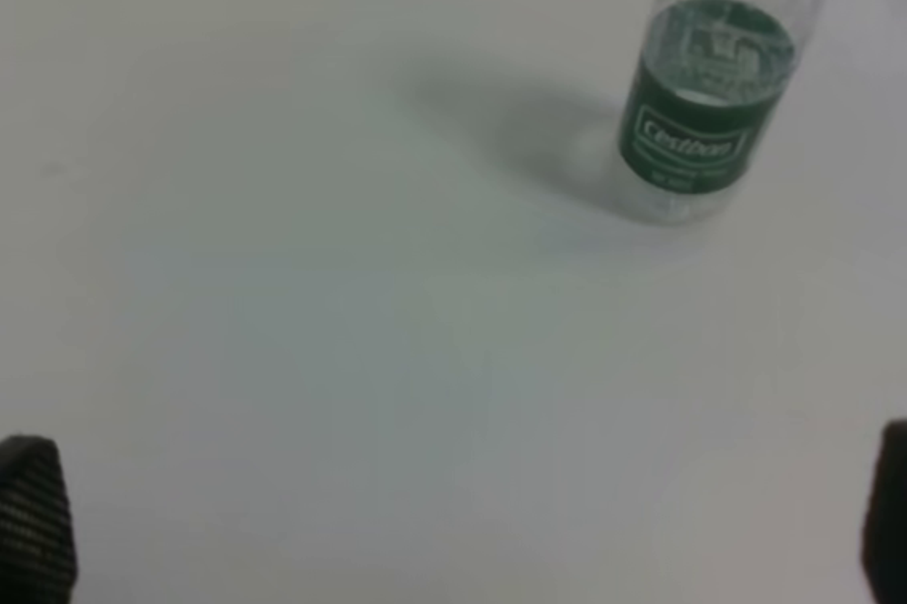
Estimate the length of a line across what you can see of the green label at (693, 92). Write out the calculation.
Real span ≈ 5.2 cm
Edges: (638, 74), (769, 118)
Span in the image = √((769 − 638)² + (118 − 74)²) = 138 px
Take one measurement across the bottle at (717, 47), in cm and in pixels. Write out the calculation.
Real span ≈ 5.5 cm
Edges: (647, 28), (795, 69)
Span in the image = √((795 − 647)² + (69 − 28)²) = 154 px
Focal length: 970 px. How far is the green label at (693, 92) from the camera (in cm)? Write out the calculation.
Depth = focal length × real span ÷ span in the image = 970 × 5.2 ÷ 138 = 36.6 cm
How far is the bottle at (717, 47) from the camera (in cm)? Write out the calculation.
Depth = focal length × real span ÷ span in the image = 970 × 5.5 ÷ 154 = 34.6 cm
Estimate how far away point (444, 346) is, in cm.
38.7
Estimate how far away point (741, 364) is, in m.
0.39
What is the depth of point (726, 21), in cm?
34.2
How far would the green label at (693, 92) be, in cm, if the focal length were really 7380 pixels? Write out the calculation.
Depth = focal length × real span ÷ span in the image = 7380 × 5.2 ÷ 138 = 278.1 cm
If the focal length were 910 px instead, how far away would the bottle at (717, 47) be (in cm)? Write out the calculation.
Depth = focal length × real span ÷ span in the image = 910 × 5.5 ÷ 154 = 32.5 cm
